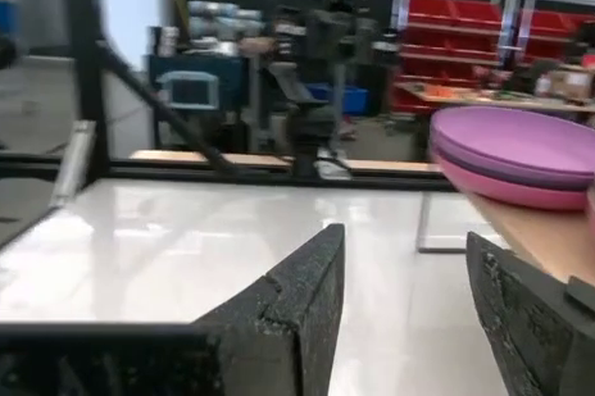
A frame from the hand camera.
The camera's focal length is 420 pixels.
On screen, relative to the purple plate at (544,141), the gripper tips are lower.
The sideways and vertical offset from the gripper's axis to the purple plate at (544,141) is 18.9 centimetres to the right and 7.6 centimetres down.
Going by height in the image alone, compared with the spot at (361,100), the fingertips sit lower.
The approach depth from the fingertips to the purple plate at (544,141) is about 33.6 centimetres.
